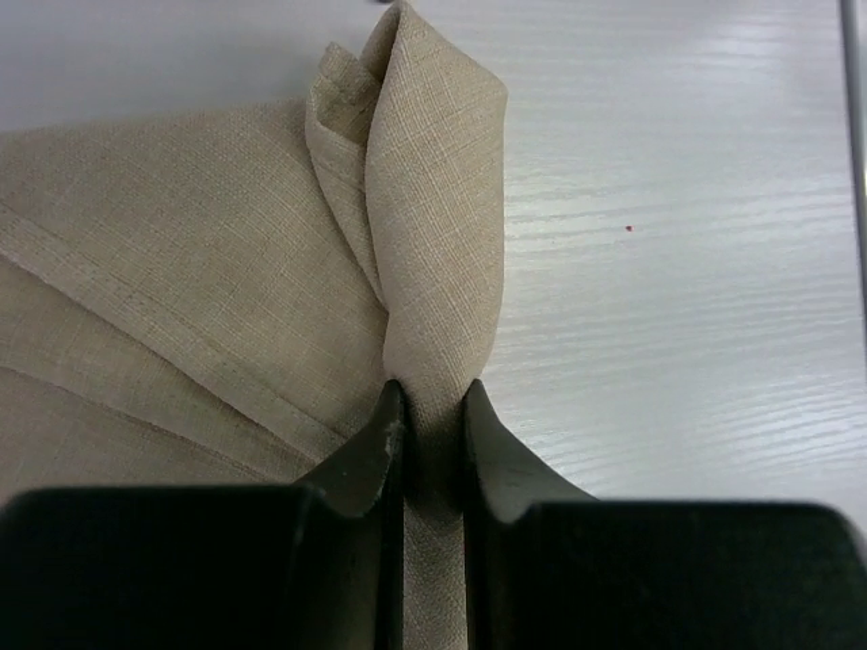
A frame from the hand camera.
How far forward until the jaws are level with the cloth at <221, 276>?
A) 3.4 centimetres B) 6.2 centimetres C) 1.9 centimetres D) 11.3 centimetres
C) 1.9 centimetres
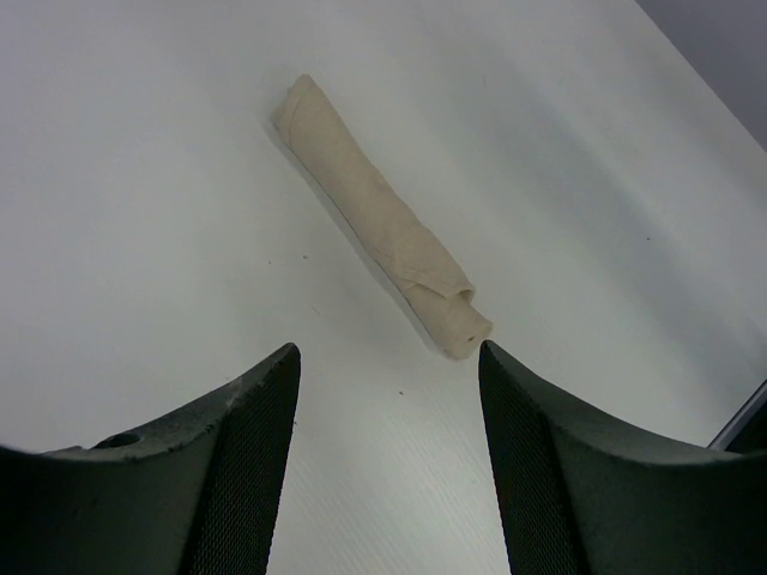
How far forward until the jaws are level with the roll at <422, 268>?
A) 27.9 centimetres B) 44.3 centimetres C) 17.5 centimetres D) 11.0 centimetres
C) 17.5 centimetres
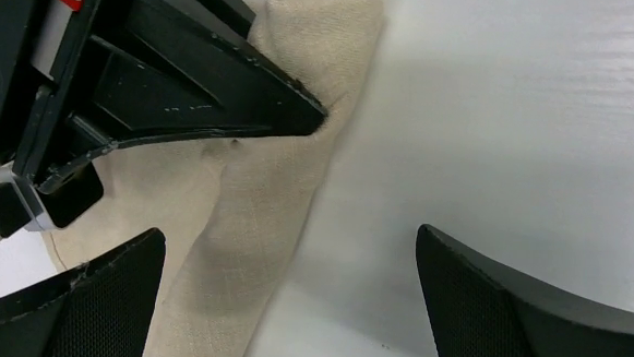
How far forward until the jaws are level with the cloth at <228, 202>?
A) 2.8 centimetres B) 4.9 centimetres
A) 2.8 centimetres
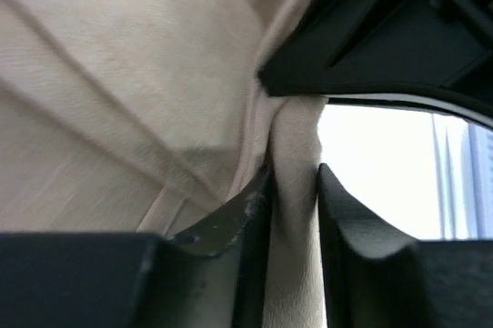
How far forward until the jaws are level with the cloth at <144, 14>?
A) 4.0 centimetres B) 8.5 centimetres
A) 4.0 centimetres
